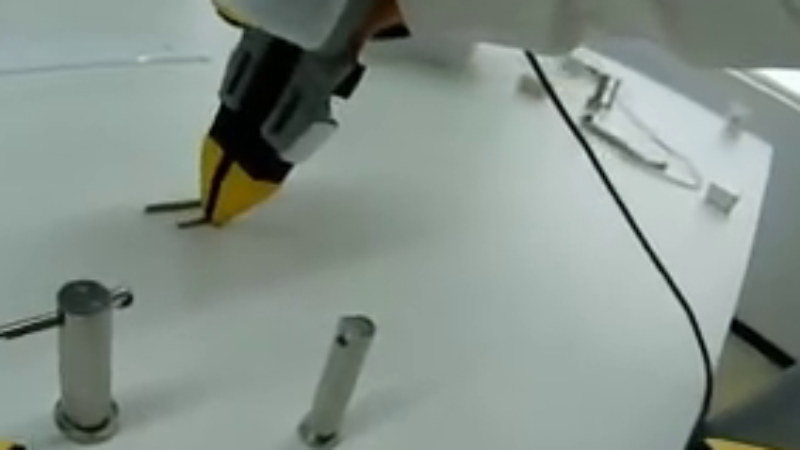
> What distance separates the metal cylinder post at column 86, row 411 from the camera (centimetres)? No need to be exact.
Approx. 19 centimetres.
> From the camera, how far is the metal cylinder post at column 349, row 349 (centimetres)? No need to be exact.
Approx. 21 centimetres.
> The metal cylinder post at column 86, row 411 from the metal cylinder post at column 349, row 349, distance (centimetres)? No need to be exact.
Approx. 10 centimetres.
